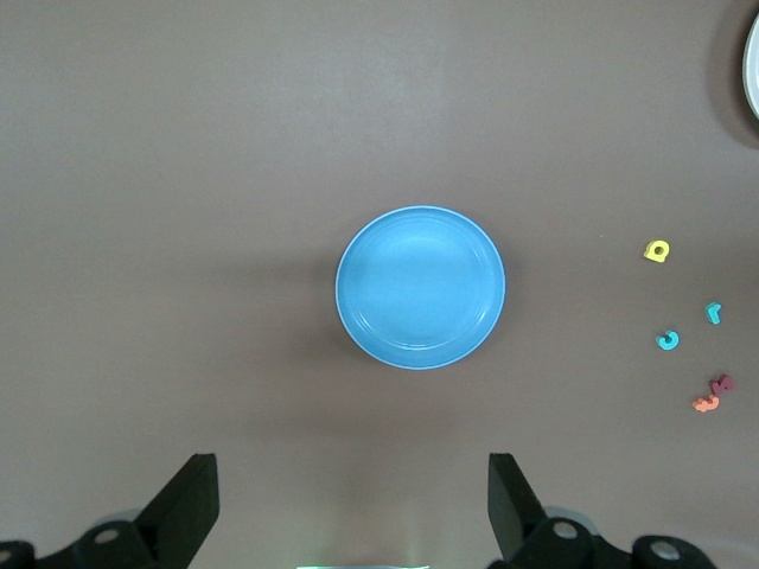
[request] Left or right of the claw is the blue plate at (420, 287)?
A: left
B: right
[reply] B
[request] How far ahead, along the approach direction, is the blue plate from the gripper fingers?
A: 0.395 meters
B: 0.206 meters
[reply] A
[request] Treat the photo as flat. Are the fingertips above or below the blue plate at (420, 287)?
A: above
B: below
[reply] B
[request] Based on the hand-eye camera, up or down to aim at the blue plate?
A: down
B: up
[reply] B
